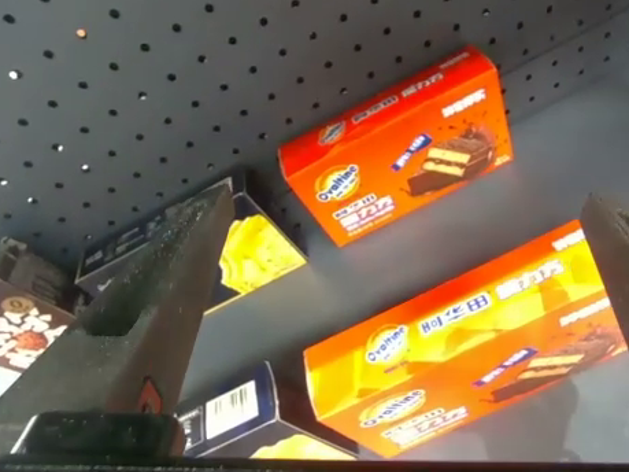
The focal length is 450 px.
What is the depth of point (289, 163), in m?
0.349
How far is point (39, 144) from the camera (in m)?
0.312
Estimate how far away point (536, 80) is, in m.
0.394
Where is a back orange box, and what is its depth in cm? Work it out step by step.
Position in the image: (399, 150)
Endpoints: (300, 203), (504, 96)
Size in the image = sqrt((504 - 300)^2 + (203 - 96)^2) = 230 px
Real size: about 17.9 cm
Depth = focal length * real size / size in the image = 450 * 17.9 / 230 = 35.0 cm
